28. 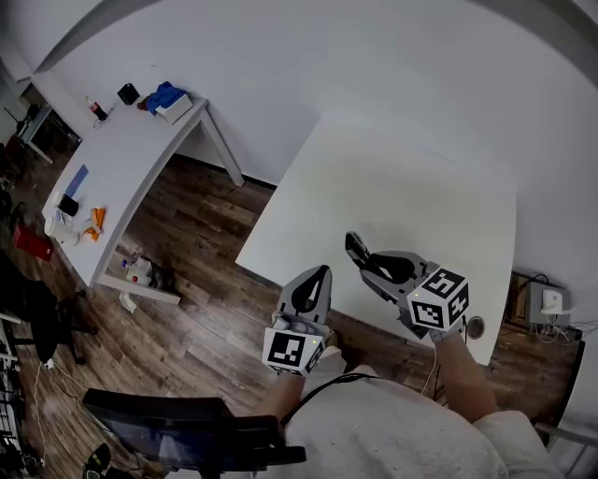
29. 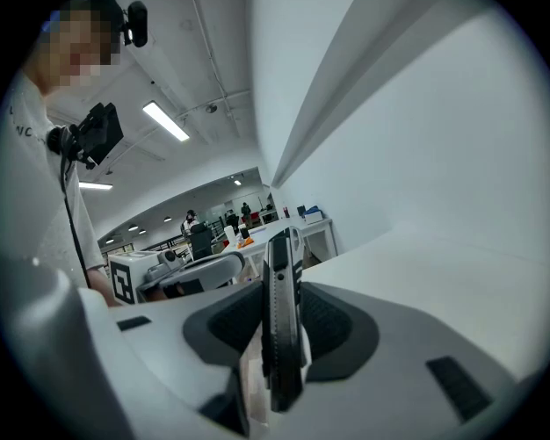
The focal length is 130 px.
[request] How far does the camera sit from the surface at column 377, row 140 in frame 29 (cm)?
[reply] 41 centimeters.
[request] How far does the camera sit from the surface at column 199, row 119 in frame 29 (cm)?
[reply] 223 centimeters.
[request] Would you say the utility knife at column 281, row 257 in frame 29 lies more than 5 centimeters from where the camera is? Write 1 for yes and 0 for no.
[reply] 1
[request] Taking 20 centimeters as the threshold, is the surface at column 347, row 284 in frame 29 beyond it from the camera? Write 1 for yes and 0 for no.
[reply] 1
